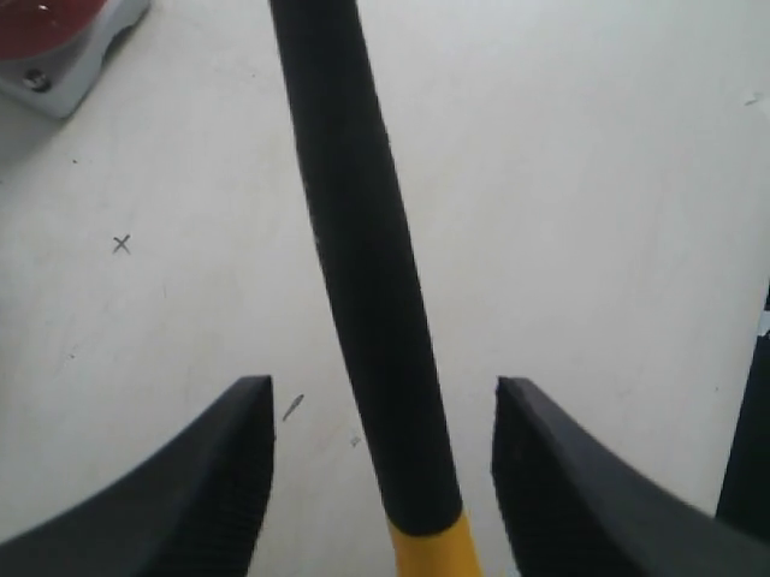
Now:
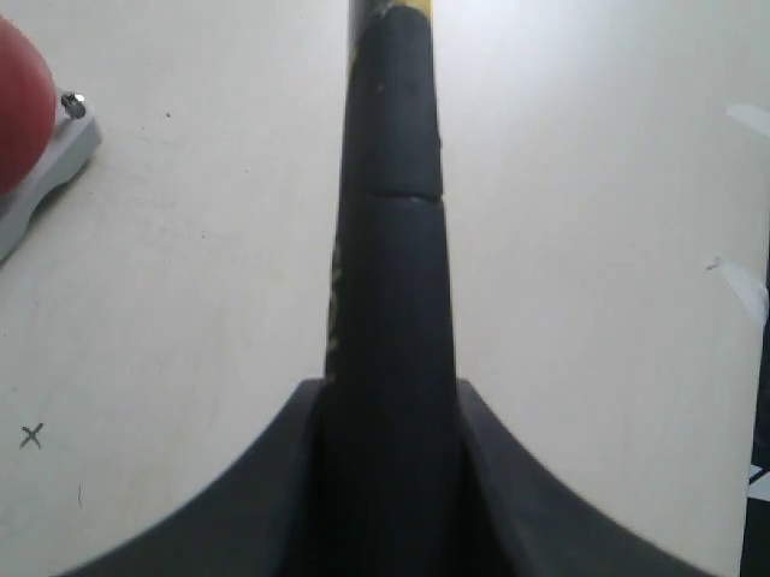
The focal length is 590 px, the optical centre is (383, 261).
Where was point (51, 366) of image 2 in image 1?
[132, 187]
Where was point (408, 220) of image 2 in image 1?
moved
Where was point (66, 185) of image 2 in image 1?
[132, 29]
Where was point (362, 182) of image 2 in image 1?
moved
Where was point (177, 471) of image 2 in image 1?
[242, 277]
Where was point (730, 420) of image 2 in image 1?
[753, 256]
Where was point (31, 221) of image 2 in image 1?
[104, 61]
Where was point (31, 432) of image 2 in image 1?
[121, 241]
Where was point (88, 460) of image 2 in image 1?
[169, 265]
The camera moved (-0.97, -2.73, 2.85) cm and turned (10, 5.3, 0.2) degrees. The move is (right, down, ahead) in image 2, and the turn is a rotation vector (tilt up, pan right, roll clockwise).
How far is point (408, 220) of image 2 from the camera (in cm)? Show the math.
In image 1: it moved, so can't triangulate
Depth by eye ≈ 9.7 cm
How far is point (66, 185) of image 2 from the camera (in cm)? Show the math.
In image 1: (132, 29)
Lens distortion: small
Corrected for the turn = (132, 29) rotated by (-10, -5.3, -0.2) degrees = (79, 135)
Shift in y = 135 - 185 = -50 px
Pixels from centre = 135 - 261 = -126 px
Depth = (focal length × move down - pixels from centre × move ahead) / shift = (590 × (-2.73) - (-126) × 2.85) / (-50) = (-1610.7 - (-359.1)) / (-50) = -1251.6 / (-50) = 25.0 cm
